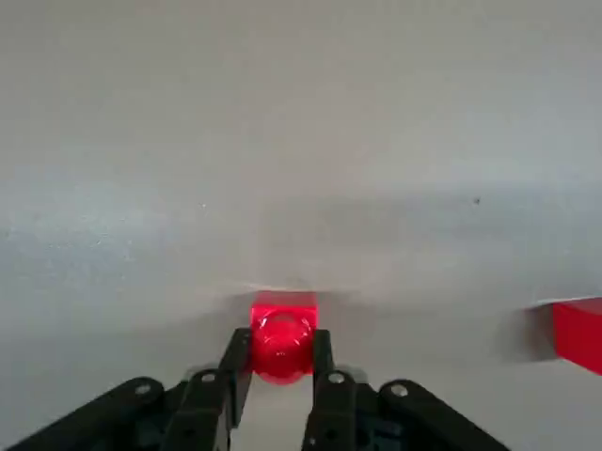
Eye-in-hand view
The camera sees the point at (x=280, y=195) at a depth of 194 mm.
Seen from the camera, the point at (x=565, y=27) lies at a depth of 199 mm.
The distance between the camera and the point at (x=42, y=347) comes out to 190 mm.
